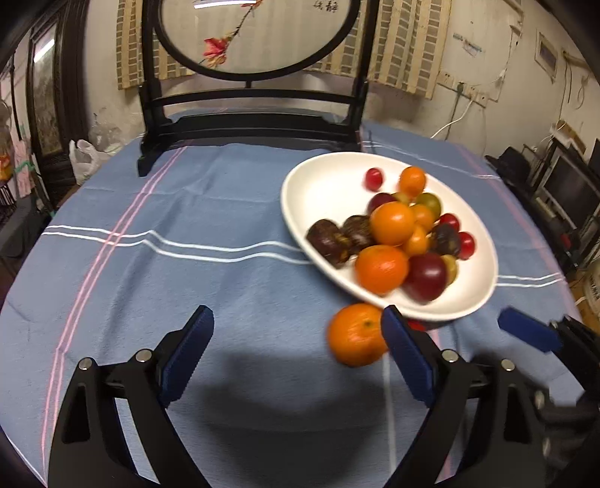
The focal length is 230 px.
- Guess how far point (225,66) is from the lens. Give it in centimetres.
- Roughly 24.9cm.
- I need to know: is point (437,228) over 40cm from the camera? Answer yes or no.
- No.
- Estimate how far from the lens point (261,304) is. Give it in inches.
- Roughly 6.8in.
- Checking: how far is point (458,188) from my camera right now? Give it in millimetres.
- Roughly 351mm.
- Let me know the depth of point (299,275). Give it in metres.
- Roughly 0.194m.
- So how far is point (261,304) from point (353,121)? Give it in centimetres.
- Roughly 30.5cm.
